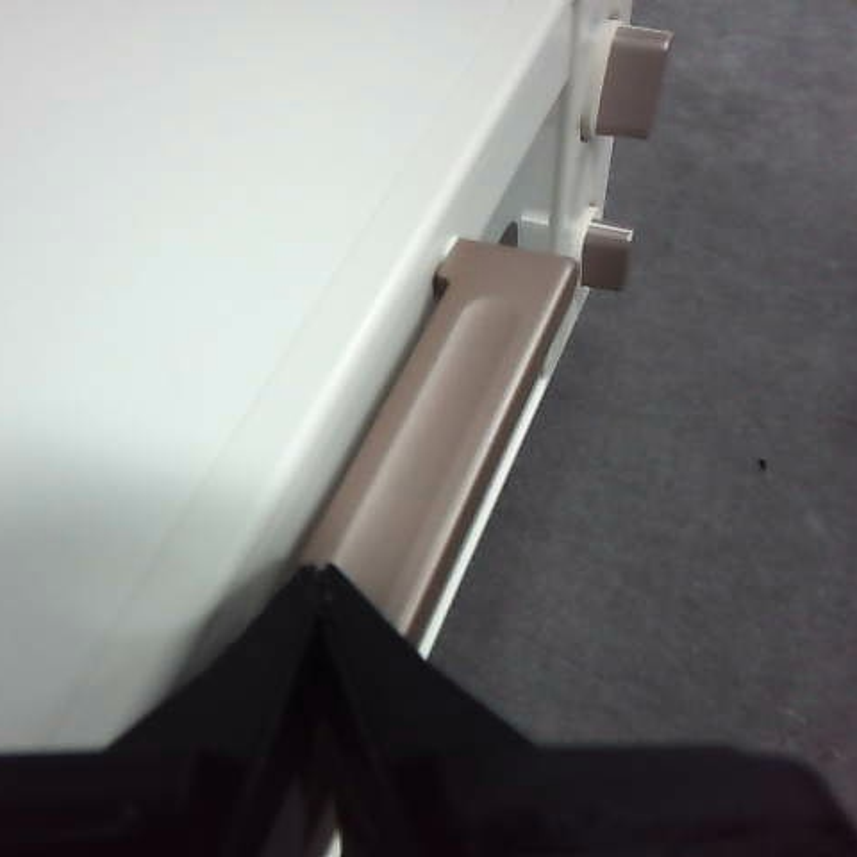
Align with the handle near [393, 525]: left or right?

right

How far does the arm still need to advance before the fingertips are even with the handle near [393, 525]? Roughly is fine.

2 cm

